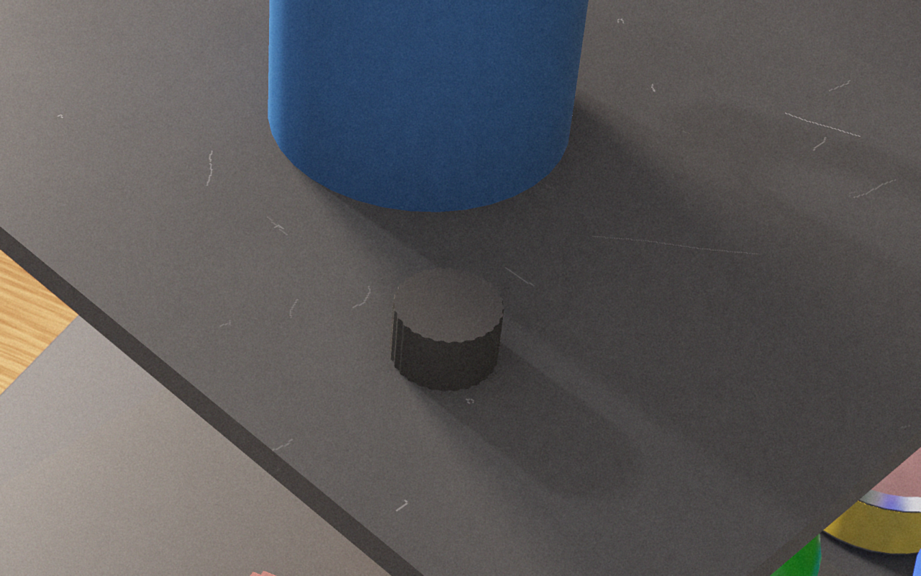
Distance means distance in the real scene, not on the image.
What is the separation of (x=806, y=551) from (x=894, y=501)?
0.888 feet

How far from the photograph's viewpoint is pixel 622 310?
1.368 feet

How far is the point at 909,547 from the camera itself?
81.5 centimetres

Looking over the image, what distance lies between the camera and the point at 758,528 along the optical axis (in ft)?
1.228

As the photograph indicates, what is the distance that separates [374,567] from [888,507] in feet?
0.987

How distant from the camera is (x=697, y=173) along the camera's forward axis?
1.490ft

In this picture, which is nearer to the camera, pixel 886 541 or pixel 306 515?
pixel 306 515

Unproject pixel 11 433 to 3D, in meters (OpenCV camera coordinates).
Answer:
(-0.190, 0.061, 0.836)

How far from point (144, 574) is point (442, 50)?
0.223 meters

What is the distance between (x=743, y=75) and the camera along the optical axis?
484mm

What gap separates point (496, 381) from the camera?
398mm

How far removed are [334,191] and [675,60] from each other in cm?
10.0

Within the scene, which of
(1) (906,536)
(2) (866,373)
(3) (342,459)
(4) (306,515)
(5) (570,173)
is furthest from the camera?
(1) (906,536)

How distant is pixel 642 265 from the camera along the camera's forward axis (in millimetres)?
429

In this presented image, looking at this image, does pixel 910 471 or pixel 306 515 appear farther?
pixel 910 471

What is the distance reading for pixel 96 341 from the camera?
881 mm

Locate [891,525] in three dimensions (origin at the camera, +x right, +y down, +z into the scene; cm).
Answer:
(17.6, 9.7, 80.6)
